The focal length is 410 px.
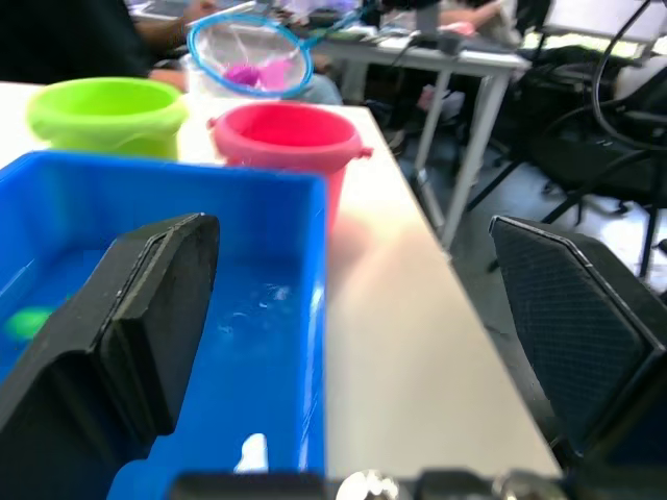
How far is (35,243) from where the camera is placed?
25.5 cm

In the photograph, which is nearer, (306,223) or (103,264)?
(103,264)

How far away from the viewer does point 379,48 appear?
1.08m

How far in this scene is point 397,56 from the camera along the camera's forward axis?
1088 mm

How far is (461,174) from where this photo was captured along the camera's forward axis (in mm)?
1345

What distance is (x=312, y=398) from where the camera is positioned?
0.454 feet

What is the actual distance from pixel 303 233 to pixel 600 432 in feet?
0.75

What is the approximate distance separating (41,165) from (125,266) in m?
0.25

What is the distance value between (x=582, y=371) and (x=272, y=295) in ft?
0.70

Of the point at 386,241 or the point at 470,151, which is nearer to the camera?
the point at 386,241

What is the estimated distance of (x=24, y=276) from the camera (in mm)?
245

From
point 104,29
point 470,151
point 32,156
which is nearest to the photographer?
point 32,156

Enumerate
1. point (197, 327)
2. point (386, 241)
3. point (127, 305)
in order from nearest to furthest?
1. point (127, 305)
2. point (197, 327)
3. point (386, 241)

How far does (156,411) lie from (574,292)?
7.2 cm

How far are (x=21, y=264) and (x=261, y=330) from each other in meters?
0.15

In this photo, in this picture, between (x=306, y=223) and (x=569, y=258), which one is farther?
(x=306, y=223)

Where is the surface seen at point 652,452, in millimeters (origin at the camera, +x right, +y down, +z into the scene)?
(46, 29, 58)

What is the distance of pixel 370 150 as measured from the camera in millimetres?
315

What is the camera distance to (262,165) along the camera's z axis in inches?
10.99

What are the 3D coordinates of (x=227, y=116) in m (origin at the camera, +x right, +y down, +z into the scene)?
(-0.081, -0.103, 0.318)

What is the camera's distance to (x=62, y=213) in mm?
274

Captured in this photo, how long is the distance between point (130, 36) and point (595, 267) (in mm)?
1089

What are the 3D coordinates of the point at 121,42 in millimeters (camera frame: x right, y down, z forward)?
(-445, -436, 859)
